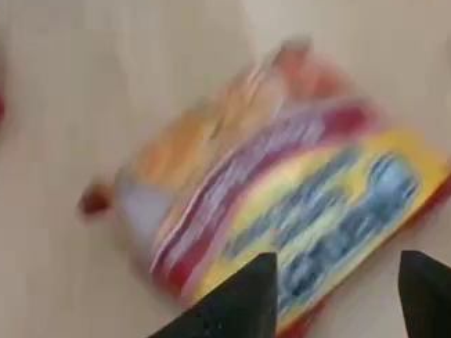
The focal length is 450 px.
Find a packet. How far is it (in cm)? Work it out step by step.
Pixel: (281, 171)
Edges: (168, 290), (365, 98)
Apparent size = √((365 − 168)² + (290 − 98)²) = 275 px
Actual size ≈ 11.5 cm
Depth = focal length × actual size ÷ apparent size = 450 × 11.5 ÷ 275 = 18.8 cm
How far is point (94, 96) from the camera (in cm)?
24.3
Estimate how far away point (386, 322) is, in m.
0.192
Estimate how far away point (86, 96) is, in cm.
24.3
